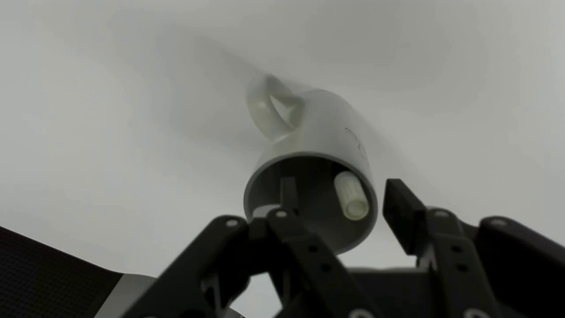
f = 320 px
If you stretched a string from the spot at (x=332, y=289) straight to the spot at (x=24, y=15), how long would it be? A rough figure will do. Answer: ~358 mm
What depth would a depth sensor at the camera report for the marker seen at (x=352, y=197)? A rough figure will do. Answer: ~177 mm
Next: the spot at (x=30, y=205) or the mug seen at (x=329, y=126), which is closer to the camera? Answer: The mug seen at (x=329, y=126)
Would you say the spot at (x=389, y=185) lies more than 80 mm from where the camera is? Answer: Yes
From the camera, how far is the spot at (x=459, y=90)? A rough figure will do. Answer: ~270 mm
